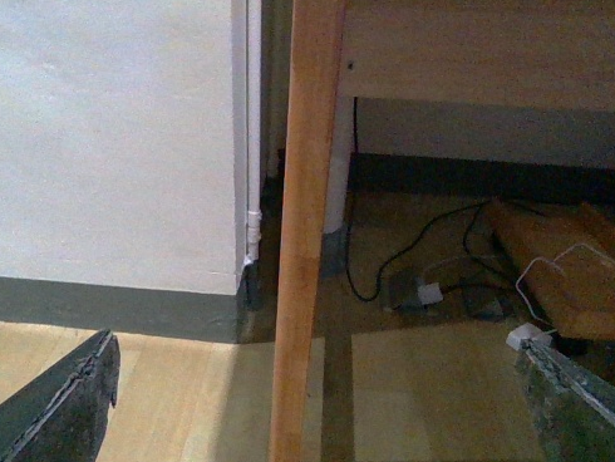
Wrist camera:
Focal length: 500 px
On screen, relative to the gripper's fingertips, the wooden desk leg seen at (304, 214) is higher.
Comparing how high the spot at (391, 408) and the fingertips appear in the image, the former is lower.
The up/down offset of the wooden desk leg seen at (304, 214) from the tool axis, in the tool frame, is 0.134 meters down.
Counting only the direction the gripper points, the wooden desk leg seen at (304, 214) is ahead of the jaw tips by 0.335 meters.
